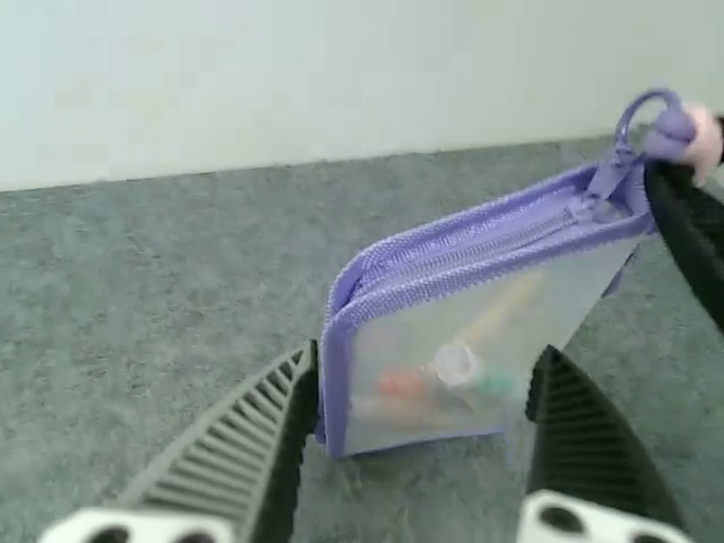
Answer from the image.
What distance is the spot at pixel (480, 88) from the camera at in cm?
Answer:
54.9 centimeters
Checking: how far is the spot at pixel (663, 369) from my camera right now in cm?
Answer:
41.6 centimeters
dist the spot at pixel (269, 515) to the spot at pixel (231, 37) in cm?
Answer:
41.5 centimeters
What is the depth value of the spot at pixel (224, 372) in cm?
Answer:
34.7 centimeters
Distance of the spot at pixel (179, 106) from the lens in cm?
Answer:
44.0 centimeters
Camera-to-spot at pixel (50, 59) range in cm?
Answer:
37.7 centimeters
